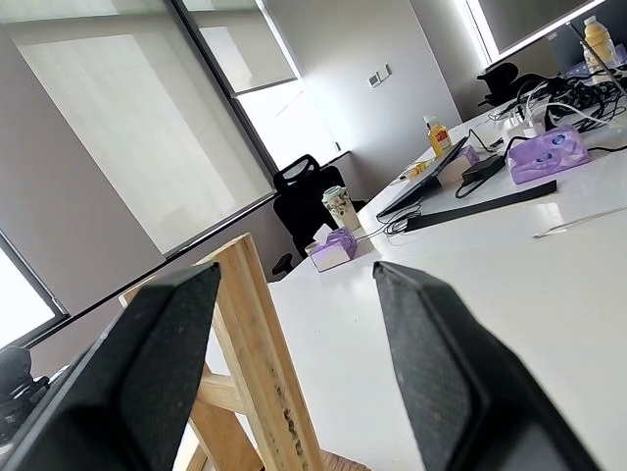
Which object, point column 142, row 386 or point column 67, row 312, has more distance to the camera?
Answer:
point column 67, row 312
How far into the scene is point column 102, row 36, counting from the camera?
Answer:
1.623 m
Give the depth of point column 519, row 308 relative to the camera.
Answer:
0.321 m
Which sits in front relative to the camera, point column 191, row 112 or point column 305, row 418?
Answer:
point column 305, row 418
